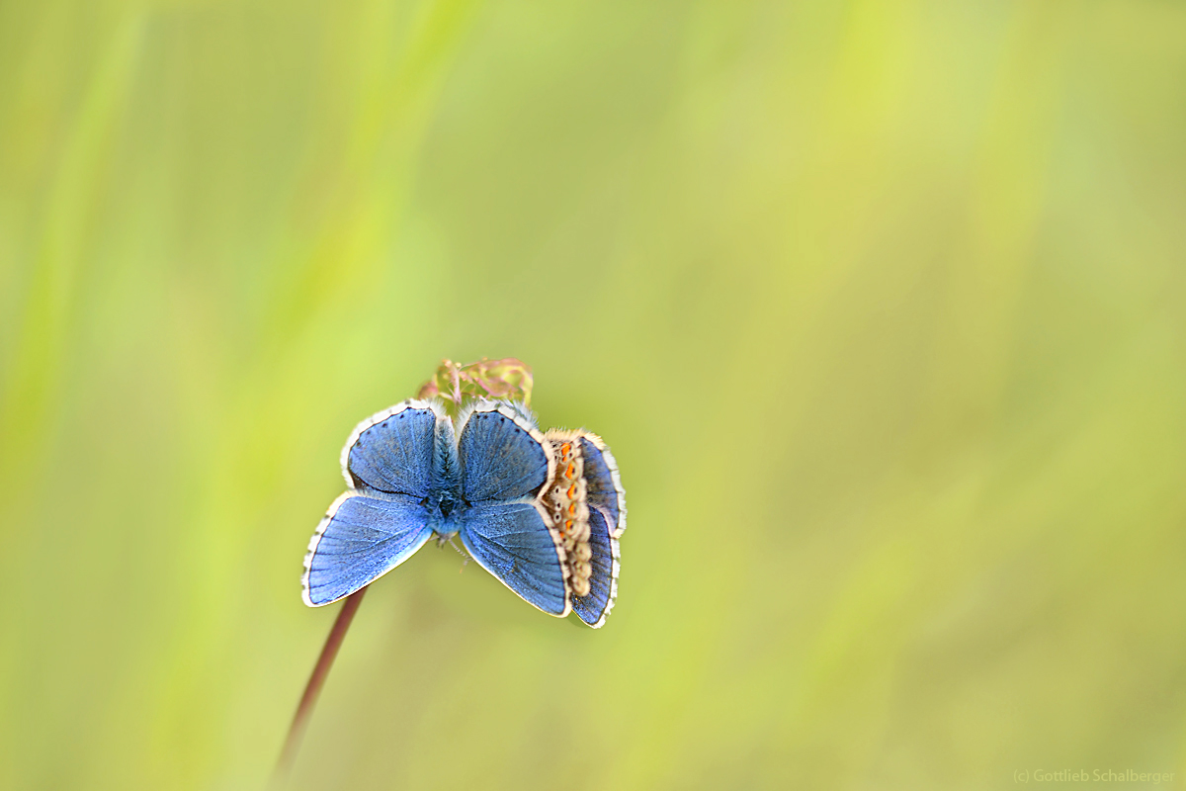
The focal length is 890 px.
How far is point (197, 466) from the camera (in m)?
0.113
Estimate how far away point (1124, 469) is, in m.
0.126
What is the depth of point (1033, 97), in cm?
12.9
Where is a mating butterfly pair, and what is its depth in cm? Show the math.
Pixel: (478, 504)
Edge pixels: (336, 499), (625, 516)
Span in pixels = sqrt((625 - 336)^2 + (516 - 499)^2) = 289 px
True span ≈ 3.3 cm
Depth = focal length * true span / span in pixels = 890 * 3.3 / 289 = 10.2 cm
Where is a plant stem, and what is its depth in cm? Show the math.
Pixel: (316, 681)
Edge pixels: (277, 776), (364, 586)
Span in pixels = sqrt((364 - 277)^2 + (776 - 586)^2) = 209 px
True span ≈ 2.6 cm
Depth = focal length * true span / span in pixels = 890 * 2.6 / 209 = 11.1 cm
